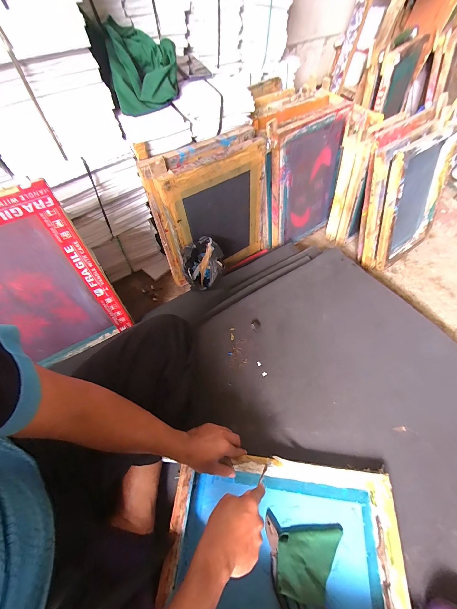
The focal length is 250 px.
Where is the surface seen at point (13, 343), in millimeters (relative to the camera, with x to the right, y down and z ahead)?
(-272, 50, 310)

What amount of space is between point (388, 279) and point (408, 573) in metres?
0.886

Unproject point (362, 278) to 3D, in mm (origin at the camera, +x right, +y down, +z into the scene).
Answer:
(438, -84, 805)

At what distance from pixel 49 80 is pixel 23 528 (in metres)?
0.790

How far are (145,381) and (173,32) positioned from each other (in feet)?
3.081

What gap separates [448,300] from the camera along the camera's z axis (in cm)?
96.2

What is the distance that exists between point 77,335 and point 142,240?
0.403 m

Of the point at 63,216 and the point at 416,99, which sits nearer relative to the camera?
the point at 63,216

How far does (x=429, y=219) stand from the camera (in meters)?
1.056

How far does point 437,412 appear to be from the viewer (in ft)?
2.143

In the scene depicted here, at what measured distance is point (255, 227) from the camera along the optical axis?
3.151 feet

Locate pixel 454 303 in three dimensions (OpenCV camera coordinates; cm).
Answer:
(88.1, -0.4, 95.6)

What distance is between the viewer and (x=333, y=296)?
2.590ft

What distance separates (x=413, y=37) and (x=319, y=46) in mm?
416

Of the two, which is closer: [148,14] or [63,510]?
[63,510]

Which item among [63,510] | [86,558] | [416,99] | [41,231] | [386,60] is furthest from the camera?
[416,99]

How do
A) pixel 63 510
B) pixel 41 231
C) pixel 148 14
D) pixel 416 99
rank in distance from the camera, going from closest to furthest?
pixel 63 510 → pixel 41 231 → pixel 148 14 → pixel 416 99

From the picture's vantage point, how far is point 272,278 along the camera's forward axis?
85.2cm

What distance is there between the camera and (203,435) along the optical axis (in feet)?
1.731

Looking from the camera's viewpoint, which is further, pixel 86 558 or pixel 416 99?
pixel 416 99

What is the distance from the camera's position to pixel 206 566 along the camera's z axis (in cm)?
34.7

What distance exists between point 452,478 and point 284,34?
4.756 feet

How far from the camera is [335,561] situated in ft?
1.601
